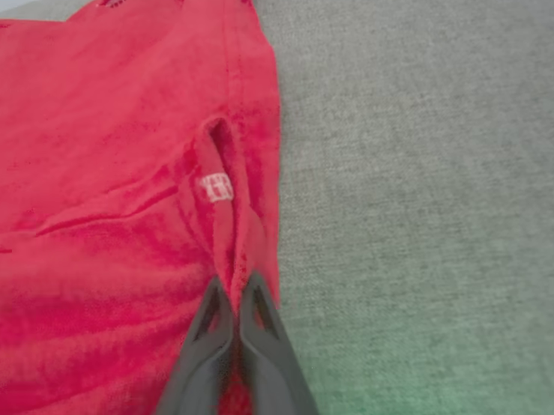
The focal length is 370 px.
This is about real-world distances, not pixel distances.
The point at (430, 355) and the point at (22, 413) are 11.0 centimeters apart.
The point at (353, 200) has a depth from the camera of 11.9 centimeters.
The direct distance between the point at (353, 200) and the point at (197, 47) works out to 8.3 centimeters.
The distance separating the point at (241, 125) and the point at (242, 318) is roughly 6.9 centimeters.
From the camera's viewpoint, the farther of the point at (241, 125) and the point at (22, 413) is the point at (241, 125).
Looking through the camera, the point at (151, 88) is about 13.7 centimeters away.
Along the camera's viewing axis, the point at (242, 318) is 8.3 centimeters out.
The estimated depth of the point at (197, 47) from the camera is 14.0 centimeters.
